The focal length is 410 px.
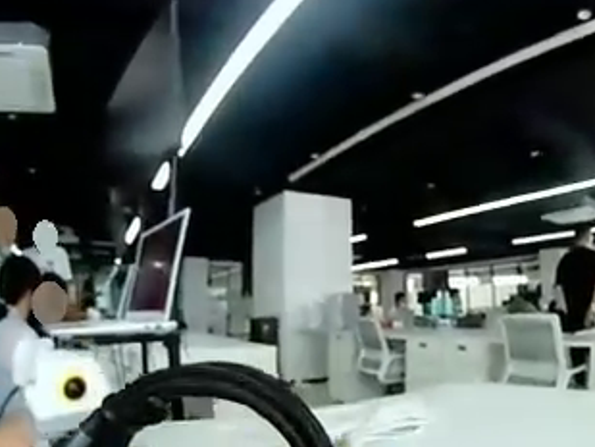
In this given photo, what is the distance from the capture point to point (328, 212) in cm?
532.0

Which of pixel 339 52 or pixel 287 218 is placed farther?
pixel 287 218

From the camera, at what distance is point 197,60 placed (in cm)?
275.0

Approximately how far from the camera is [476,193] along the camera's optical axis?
16.320ft

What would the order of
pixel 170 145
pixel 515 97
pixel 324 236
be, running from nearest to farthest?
pixel 170 145
pixel 515 97
pixel 324 236

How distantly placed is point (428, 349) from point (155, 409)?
3090 millimetres

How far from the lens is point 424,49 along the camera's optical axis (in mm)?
2645

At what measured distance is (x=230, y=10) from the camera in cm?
228.4

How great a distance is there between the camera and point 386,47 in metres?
2.685

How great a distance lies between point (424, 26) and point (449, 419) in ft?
8.188

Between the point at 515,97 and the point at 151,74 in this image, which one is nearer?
the point at 151,74

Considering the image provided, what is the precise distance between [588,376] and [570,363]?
0.807 ft

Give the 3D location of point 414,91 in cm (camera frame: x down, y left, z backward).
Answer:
(-111.7, -94.8, -316.8)

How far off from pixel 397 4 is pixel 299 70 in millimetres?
1008

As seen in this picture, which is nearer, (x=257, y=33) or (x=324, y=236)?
(x=257, y=33)

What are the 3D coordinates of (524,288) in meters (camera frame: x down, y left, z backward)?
(0.754, -2.897, -4.585)

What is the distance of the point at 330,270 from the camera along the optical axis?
16.555 ft

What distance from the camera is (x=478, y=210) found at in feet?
15.882

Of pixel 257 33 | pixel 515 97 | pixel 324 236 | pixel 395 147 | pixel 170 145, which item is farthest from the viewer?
pixel 324 236

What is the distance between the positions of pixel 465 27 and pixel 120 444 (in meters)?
2.883

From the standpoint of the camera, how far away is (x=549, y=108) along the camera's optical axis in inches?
118.82

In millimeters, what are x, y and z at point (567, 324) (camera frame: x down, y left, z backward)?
(738, -2132, -2643)

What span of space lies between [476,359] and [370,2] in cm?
242.2
